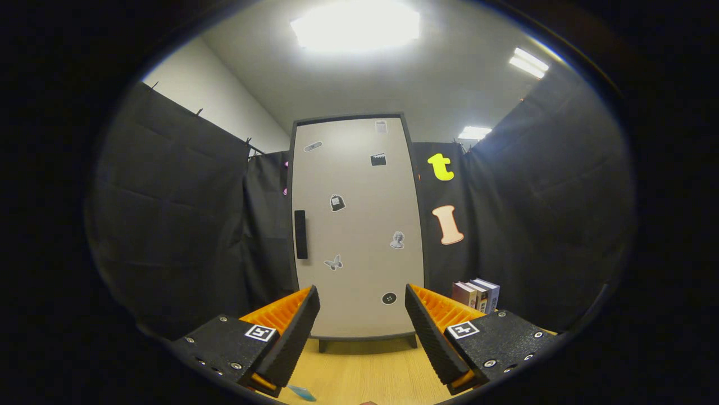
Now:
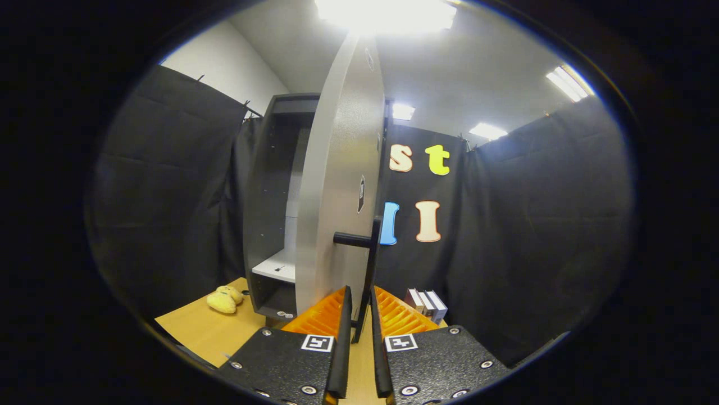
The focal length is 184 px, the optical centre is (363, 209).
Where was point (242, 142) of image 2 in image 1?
[253, 180]
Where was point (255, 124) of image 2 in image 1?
[261, 160]
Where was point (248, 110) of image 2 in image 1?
[251, 148]
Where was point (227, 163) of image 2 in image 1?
[244, 197]
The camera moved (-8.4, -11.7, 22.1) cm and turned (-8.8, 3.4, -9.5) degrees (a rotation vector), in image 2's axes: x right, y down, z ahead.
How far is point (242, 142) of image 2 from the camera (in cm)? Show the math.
In image 1: (253, 180)
Lens distortion: too large to triangulate
Estimated depth ~ 104.3 cm
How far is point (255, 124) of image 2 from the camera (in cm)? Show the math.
In image 1: (261, 160)
Lens distortion: too large to triangulate
Estimated depth ~ 109.9 cm
